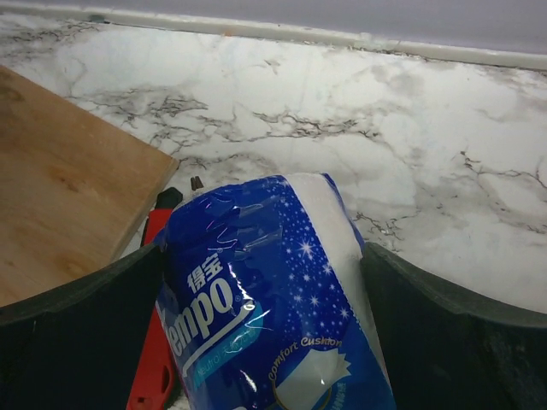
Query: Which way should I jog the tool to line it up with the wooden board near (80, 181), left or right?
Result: Left.
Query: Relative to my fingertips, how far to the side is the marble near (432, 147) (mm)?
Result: 127 mm to the right.
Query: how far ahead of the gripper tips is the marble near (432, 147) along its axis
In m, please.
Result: ~0.12 m.
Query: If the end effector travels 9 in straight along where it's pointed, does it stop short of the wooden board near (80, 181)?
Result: Nope.
